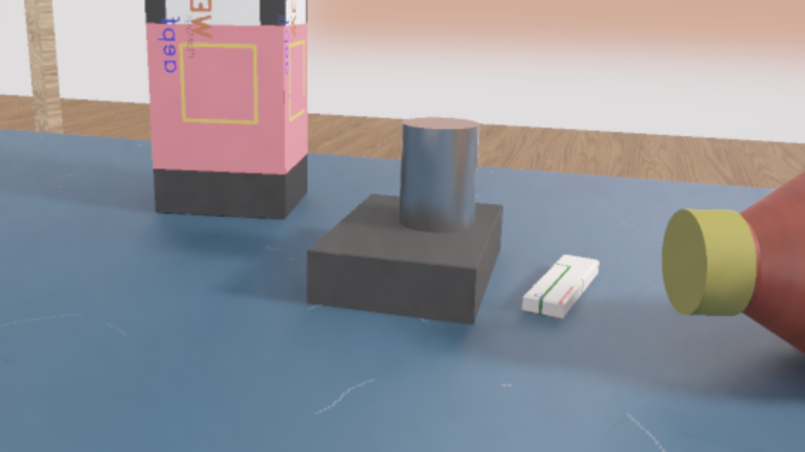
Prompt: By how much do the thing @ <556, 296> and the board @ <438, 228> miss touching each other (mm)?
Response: 14 millimeters

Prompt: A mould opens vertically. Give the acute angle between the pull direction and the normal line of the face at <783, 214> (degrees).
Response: 38°

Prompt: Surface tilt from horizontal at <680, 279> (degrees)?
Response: 90°

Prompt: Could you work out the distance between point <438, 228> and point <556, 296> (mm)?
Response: 49 millimeters

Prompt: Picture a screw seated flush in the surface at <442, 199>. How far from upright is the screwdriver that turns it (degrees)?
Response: 90°

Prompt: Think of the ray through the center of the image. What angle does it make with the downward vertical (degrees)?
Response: 74°

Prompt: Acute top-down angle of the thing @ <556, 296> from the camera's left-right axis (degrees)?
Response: 64°

